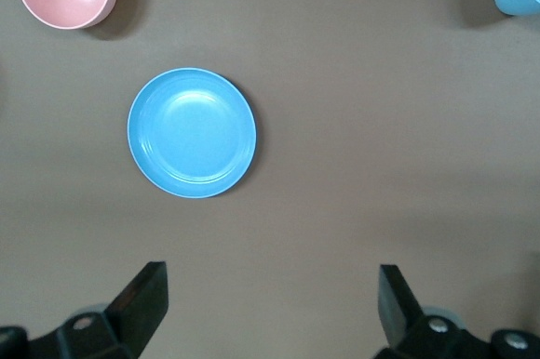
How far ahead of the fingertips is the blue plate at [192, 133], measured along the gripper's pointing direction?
405 millimetres
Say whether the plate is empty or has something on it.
empty
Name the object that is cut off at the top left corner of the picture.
a pink bowl
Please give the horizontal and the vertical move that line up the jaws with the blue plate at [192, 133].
Left: 154 millimetres / up: 26 millimetres
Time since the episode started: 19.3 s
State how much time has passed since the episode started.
19.3 s
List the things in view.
blue plate, part of a pink bowl, part of a light blue object, black gripper fingers
